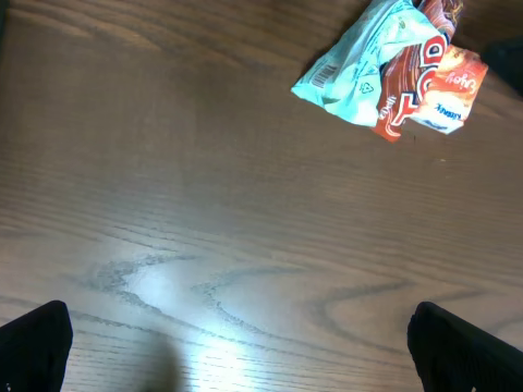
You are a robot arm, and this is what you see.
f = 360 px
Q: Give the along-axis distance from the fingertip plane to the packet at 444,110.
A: around 24.6 centimetres
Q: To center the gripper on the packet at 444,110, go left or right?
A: right
